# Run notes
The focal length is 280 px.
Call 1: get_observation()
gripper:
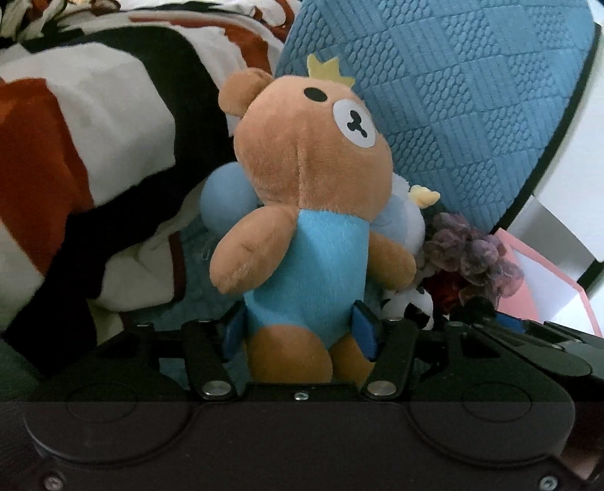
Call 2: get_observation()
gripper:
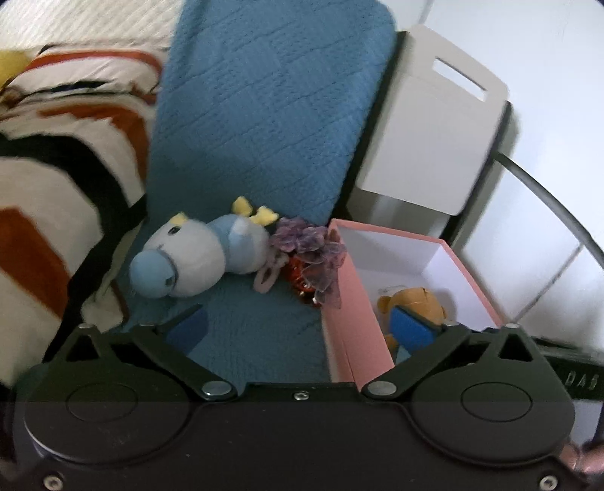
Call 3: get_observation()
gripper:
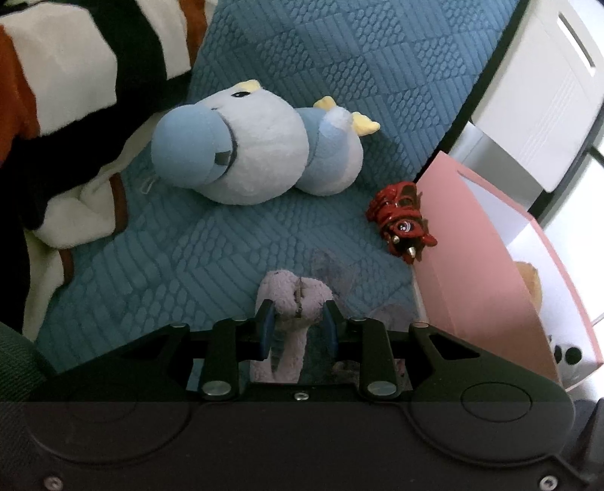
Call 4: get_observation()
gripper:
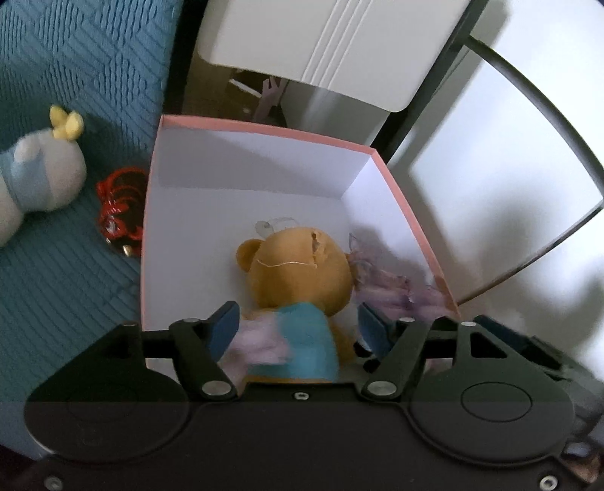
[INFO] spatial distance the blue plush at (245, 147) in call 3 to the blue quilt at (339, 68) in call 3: 0.20 meters.
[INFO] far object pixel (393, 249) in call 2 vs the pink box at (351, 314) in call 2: Pixel (393, 249) in call 2.
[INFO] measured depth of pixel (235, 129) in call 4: 0.33 meters.
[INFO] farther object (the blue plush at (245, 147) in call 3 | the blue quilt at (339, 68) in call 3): The blue quilt.
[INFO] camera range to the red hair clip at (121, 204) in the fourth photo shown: 0.27 meters.
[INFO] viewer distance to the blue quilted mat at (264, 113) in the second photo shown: 0.44 meters.
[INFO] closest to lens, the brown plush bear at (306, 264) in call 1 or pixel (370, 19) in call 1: The brown plush bear at (306, 264) in call 1.
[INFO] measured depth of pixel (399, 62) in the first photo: 0.28 meters.
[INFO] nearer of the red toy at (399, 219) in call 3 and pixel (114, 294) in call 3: Pixel (114, 294) in call 3.
